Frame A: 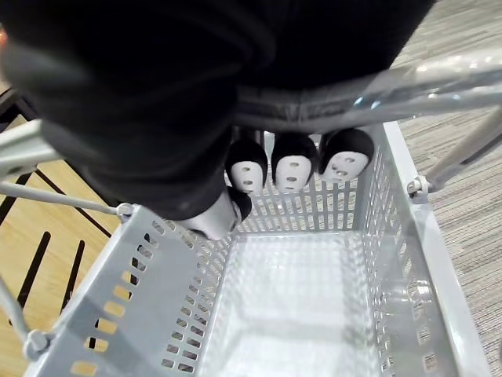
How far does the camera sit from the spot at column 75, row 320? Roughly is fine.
18 centimeters.
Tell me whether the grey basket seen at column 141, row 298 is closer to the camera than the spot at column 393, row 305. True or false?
False.
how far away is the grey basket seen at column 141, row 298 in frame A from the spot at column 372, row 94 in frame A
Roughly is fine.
25 centimeters.
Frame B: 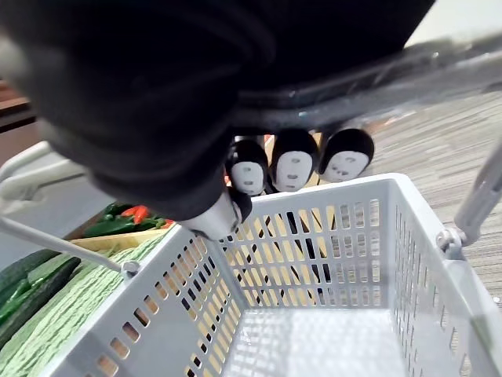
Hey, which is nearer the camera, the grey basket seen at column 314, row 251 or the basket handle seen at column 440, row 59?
The basket handle.
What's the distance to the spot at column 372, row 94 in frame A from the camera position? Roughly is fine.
6 centimeters.
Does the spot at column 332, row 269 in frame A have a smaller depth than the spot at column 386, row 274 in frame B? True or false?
False.
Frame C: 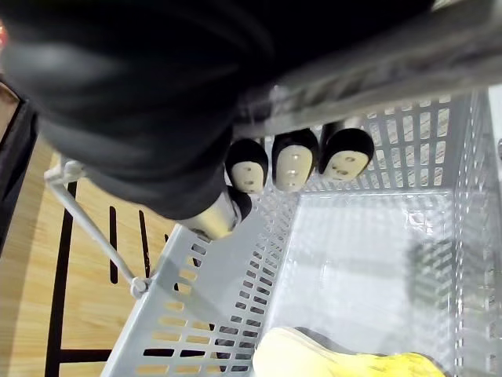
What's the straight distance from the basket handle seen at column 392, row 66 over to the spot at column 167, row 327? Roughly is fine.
23 centimeters.
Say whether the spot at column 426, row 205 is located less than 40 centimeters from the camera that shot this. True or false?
True.
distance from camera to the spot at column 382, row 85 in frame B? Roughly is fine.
6 centimeters.
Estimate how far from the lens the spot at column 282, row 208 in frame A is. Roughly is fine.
36 centimeters.
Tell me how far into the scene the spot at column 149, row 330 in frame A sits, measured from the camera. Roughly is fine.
24 centimeters.
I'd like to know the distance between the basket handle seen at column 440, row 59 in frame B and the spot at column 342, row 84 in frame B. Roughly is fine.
2 centimeters.
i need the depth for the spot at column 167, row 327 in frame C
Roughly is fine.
21 centimeters.
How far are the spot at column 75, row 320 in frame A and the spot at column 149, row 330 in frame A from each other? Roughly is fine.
8 centimeters.
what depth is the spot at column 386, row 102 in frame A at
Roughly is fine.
6 centimeters.
